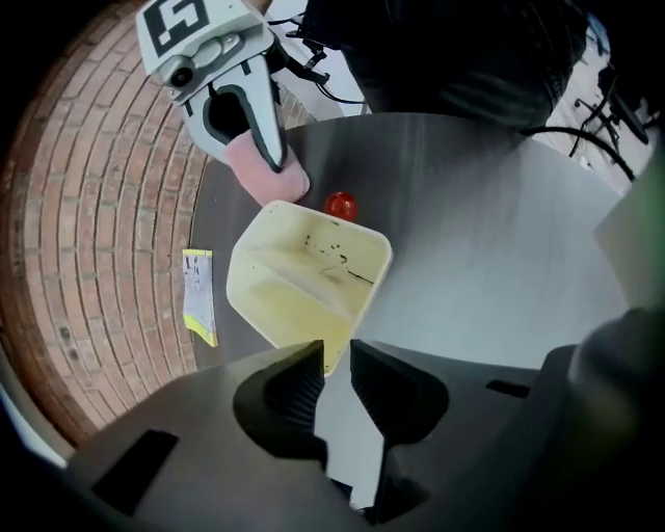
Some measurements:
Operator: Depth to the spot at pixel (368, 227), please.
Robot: About 187 millimeters.
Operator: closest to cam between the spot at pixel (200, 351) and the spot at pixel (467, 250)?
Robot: The nearer one is the spot at pixel (467, 250).
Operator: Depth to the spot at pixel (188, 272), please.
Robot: I'd estimate 388 millimeters.
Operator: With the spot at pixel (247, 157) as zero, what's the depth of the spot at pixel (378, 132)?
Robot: 69 millimeters.
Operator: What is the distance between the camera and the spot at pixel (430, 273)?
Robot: I'd estimate 161 millimeters.
